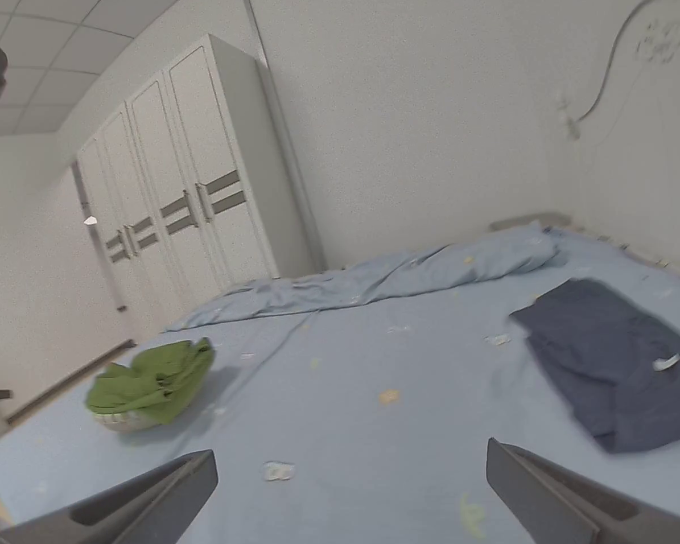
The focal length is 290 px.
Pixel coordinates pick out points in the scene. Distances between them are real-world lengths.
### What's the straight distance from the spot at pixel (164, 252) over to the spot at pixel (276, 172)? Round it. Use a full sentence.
Going straight from the spot at pixel (164, 252) to the spot at pixel (276, 172) covers 0.9m.

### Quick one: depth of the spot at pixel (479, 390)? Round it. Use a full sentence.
Relative to the camera, the spot at pixel (479, 390) sits at a depth of 0.4m.

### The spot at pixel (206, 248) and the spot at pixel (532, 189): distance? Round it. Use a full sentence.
distance from the spot at pixel (206, 248) to the spot at pixel (532, 189) is roughly 2.0m

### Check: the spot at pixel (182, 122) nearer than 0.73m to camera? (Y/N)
N

